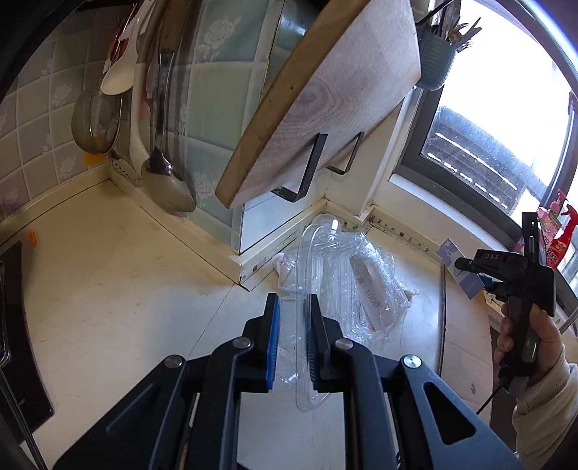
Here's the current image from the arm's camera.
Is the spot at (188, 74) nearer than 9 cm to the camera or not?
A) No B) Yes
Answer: A) No
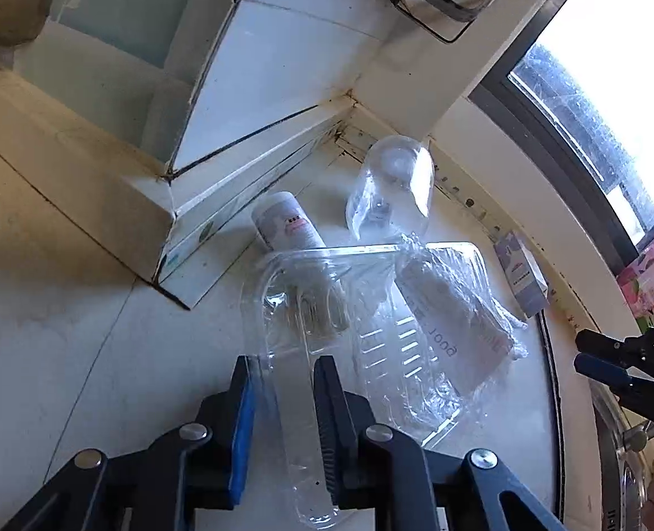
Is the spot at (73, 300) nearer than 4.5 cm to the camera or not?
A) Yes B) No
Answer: B) No
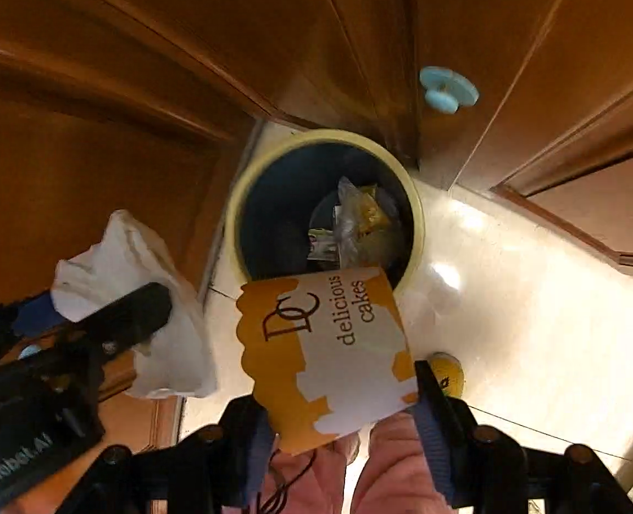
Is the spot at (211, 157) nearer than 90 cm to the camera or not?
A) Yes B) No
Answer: A) Yes
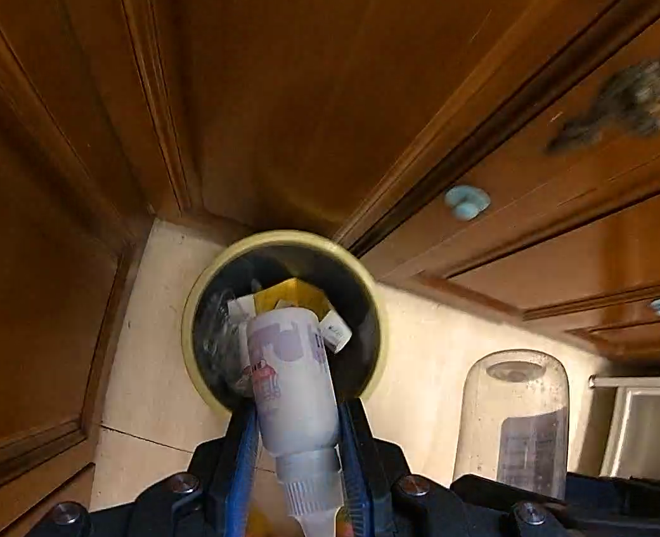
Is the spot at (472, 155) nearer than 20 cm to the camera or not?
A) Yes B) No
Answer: B) No
